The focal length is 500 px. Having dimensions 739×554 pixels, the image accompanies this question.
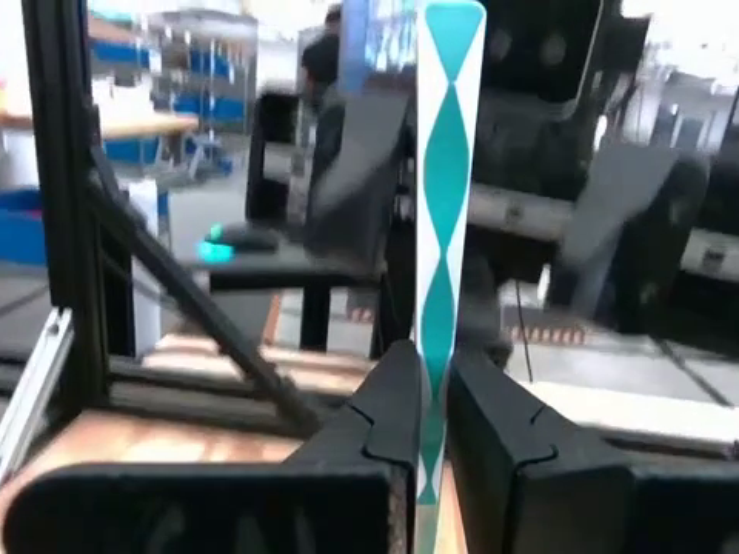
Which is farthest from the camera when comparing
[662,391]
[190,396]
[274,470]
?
[662,391]

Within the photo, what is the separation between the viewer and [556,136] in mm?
164

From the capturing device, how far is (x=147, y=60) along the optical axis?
441.8cm

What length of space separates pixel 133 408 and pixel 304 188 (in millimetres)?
412

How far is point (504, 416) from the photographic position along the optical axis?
2.80 inches

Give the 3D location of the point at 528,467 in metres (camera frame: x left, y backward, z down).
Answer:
(-0.019, -0.059, 0.023)

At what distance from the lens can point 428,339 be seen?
0.312 feet

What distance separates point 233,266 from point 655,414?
0.62m

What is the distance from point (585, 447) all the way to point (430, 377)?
1.54 inches

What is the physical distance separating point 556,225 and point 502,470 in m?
0.11

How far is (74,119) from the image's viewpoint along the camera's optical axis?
16.20 inches

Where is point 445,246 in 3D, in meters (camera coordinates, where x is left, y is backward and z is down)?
(-0.014, -0.091, -0.005)

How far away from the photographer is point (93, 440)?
0.46 meters

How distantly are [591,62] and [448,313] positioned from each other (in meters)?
0.12

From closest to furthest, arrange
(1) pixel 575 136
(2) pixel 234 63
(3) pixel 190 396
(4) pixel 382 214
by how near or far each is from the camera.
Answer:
(4) pixel 382 214 → (1) pixel 575 136 → (3) pixel 190 396 → (2) pixel 234 63

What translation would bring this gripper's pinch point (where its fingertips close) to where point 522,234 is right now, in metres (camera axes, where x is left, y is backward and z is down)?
(-0.037, -0.054, -0.034)

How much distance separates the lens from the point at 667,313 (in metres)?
0.14

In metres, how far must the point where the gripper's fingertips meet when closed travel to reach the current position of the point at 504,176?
0.08

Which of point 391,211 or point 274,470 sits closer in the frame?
point 274,470

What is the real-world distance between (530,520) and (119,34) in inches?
207.06

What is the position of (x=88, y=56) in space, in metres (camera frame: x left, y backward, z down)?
(0.231, -0.413, -0.182)

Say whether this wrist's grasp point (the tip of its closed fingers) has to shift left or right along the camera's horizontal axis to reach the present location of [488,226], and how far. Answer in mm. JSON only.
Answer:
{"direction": "right", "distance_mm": 26}

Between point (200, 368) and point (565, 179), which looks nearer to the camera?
point (565, 179)

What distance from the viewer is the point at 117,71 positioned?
4433mm

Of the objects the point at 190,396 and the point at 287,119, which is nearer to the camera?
the point at 287,119

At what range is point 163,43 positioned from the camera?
4.40m

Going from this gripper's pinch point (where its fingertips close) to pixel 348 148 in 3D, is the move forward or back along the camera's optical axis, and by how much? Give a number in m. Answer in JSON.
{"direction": "forward", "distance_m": 0.038}
